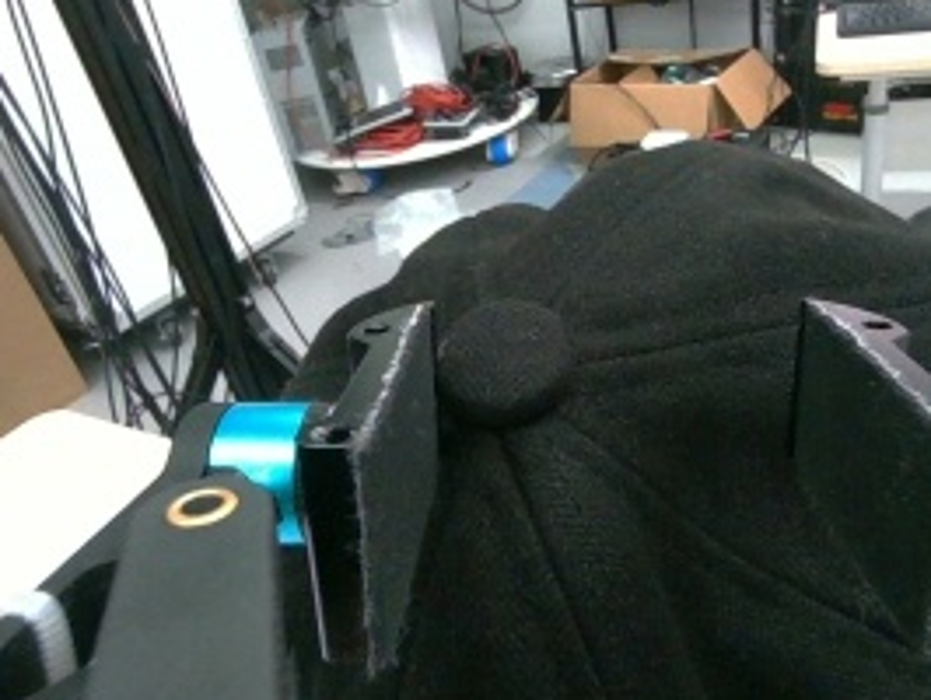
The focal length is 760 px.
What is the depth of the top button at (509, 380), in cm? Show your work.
True span ~ 1.7 cm
Endpoints: (493, 301), (518, 424)
Span in pixels = sqrt((518 - 493)**2 + (424 - 301)**2) = 126 px
Distance from the camera = focal length * true span / span in pixels = 760 * 1.7 / 126 = 10.3 cm
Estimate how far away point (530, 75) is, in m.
3.184
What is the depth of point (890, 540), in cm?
7.7
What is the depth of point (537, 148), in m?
2.906
